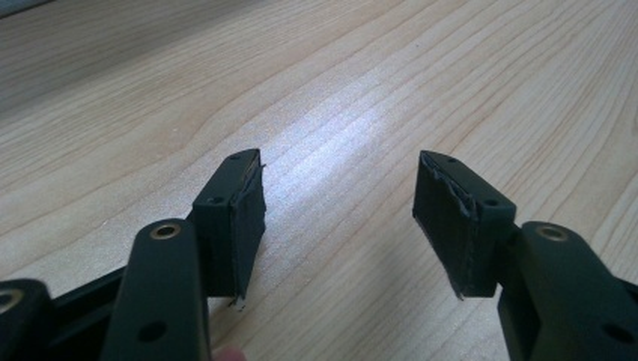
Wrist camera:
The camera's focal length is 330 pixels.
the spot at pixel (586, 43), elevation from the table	0 cm
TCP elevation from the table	2 cm
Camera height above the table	11 cm
